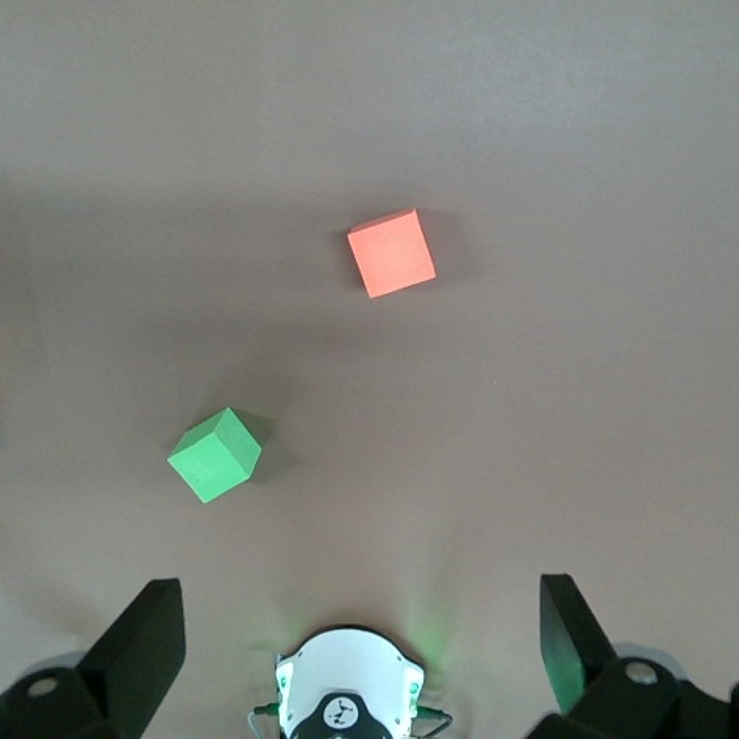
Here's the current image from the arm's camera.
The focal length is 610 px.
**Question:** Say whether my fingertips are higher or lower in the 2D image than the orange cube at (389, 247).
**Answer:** Lower

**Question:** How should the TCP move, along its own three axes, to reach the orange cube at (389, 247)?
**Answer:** Right 0.4 cm / up 12.0 cm / forward 38.1 cm

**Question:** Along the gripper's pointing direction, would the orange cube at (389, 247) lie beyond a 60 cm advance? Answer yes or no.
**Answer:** No

